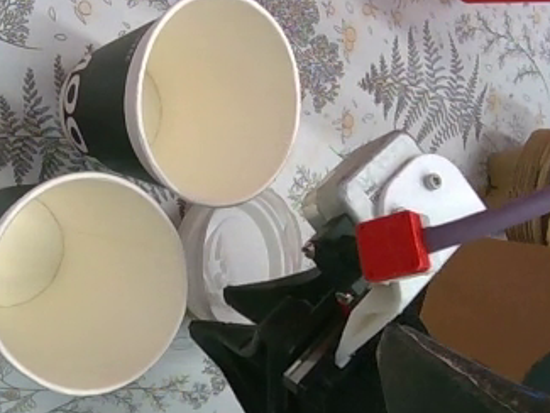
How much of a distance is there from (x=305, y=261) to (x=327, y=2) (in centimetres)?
17.6

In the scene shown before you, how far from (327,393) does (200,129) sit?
157 mm

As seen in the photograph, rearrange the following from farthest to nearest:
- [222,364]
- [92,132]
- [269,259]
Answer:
[269,259] → [222,364] → [92,132]

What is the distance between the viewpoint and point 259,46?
1.006 feet

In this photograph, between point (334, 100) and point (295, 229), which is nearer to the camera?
point (295, 229)

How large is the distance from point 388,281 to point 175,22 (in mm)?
151

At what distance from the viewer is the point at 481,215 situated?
0.202 meters

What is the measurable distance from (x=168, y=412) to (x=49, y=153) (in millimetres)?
180

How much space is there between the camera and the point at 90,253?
323mm

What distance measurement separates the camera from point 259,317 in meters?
0.354

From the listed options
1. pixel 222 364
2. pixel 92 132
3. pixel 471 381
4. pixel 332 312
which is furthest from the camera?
pixel 222 364

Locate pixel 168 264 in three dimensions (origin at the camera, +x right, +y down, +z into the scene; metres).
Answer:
(-0.046, 0.025, 0.280)

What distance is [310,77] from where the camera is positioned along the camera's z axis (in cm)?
46.4

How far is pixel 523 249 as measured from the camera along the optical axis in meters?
0.504

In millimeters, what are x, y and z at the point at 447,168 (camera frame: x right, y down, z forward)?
(58, -12, 234)

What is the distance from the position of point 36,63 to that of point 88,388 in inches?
6.94

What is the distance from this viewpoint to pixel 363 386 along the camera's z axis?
10.45 inches

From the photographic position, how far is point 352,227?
21.8 centimetres

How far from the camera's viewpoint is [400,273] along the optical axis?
202 mm

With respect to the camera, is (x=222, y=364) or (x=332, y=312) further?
(x=222, y=364)

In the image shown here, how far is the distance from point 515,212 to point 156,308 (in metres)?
0.152

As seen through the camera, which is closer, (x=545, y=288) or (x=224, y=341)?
(x=224, y=341)

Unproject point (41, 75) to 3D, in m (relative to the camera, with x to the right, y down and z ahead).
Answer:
(-0.122, -0.069, 0.341)
